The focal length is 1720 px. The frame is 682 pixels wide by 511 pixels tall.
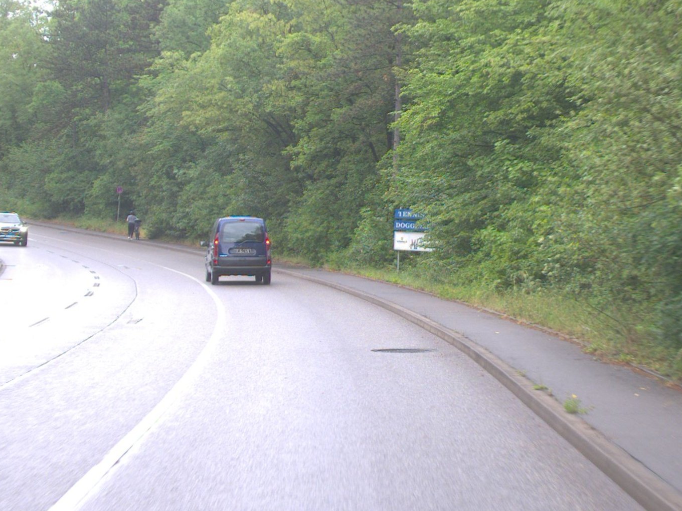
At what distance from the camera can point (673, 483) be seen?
976 centimetres

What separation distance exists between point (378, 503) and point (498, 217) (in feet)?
84.3

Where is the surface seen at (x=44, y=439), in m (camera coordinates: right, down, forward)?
(-2.14, 1.32, 12.42)

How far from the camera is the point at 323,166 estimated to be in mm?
59015

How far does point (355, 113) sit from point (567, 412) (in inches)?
1636

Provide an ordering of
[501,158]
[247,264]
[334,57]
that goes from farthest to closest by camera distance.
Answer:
[334,57] > [247,264] > [501,158]

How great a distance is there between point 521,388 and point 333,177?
46103 millimetres

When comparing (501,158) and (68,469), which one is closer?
(68,469)

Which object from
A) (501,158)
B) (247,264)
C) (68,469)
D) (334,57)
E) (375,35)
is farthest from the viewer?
(334,57)

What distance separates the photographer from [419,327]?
2660cm

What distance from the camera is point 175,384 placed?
17117 mm

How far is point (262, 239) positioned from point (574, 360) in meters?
27.2

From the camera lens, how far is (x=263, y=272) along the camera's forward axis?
4590 cm

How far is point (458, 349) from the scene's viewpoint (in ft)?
71.7

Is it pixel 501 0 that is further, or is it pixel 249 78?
pixel 249 78

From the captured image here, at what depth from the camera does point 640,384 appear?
52.3 feet

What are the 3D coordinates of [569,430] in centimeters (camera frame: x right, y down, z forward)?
(174, 132, 1305)

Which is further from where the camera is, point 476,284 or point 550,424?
point 476,284

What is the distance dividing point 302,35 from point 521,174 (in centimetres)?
2311

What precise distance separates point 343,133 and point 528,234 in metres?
25.5

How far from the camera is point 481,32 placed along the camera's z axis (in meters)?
41.0

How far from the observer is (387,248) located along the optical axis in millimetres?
52147

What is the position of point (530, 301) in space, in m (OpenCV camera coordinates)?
(3.08, 0.74, 27.90)
